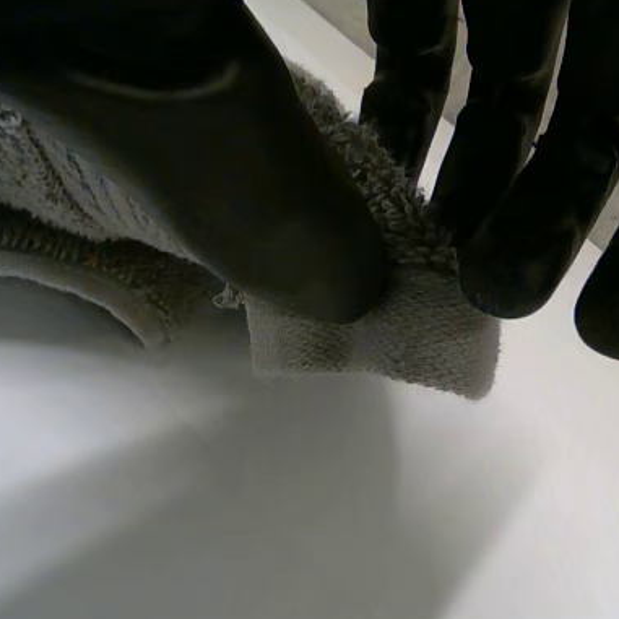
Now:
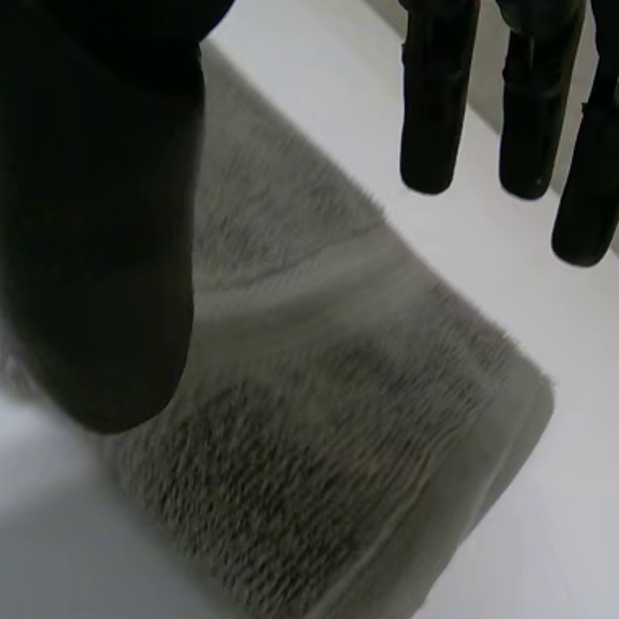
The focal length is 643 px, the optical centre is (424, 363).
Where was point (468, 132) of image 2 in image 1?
hidden
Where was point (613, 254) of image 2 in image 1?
out of view
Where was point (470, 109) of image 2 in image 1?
hidden
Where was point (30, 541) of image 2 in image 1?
[170, 553]
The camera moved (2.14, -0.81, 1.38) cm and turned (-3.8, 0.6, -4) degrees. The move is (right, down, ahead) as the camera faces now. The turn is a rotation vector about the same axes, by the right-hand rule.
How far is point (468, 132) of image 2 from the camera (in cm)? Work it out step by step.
Same point in image 1: hidden, so can't triangulate
Depth ≈ 56.9 cm
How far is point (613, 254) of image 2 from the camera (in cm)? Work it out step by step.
Same point in image 1: out of view, so can't triangulate
Depth ≈ 60.4 cm
